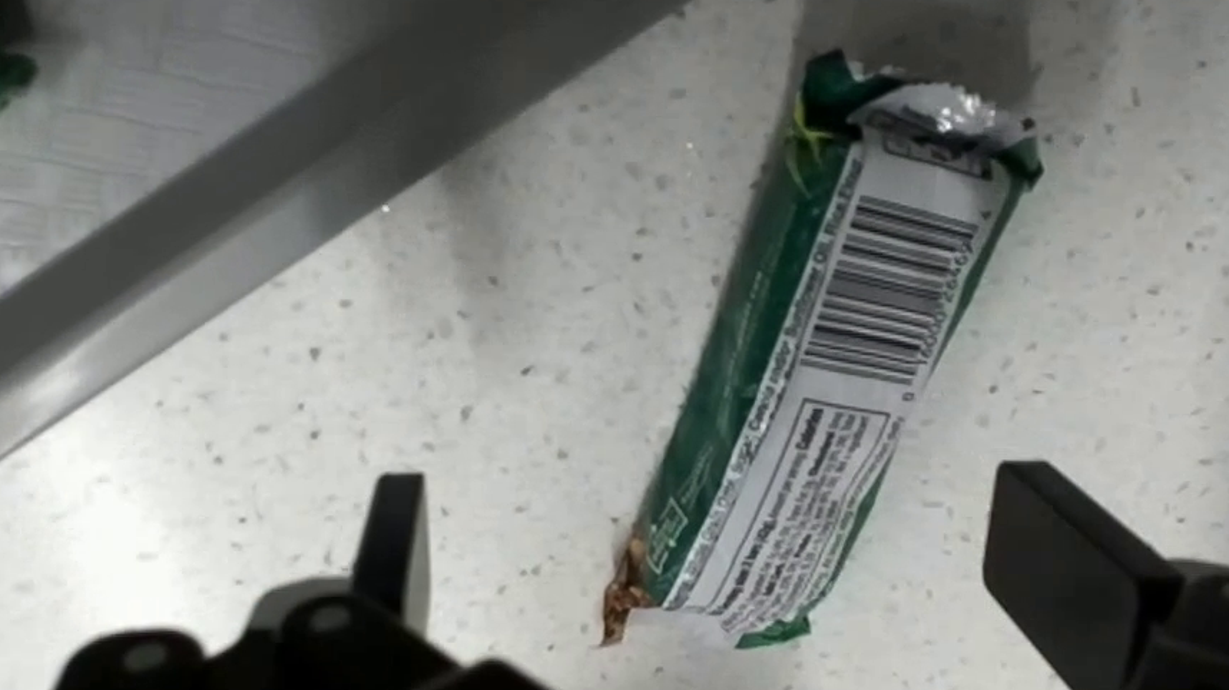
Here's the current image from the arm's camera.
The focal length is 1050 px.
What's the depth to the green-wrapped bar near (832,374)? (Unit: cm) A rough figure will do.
Approximately 19 cm.

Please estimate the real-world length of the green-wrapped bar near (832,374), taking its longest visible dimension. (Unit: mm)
Approximately 110 mm.

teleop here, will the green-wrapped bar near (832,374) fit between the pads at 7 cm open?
Yep.

